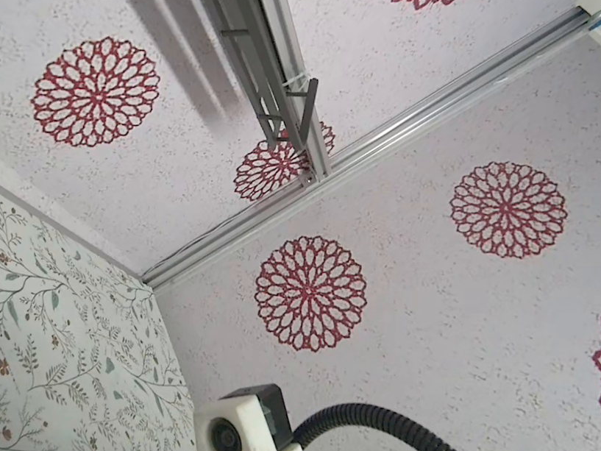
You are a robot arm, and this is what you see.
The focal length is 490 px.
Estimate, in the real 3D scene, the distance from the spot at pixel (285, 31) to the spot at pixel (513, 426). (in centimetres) 65.0
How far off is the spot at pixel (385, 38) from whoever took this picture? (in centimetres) 81.8
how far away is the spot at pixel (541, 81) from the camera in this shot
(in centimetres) 102.6
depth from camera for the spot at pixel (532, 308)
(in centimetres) 90.0
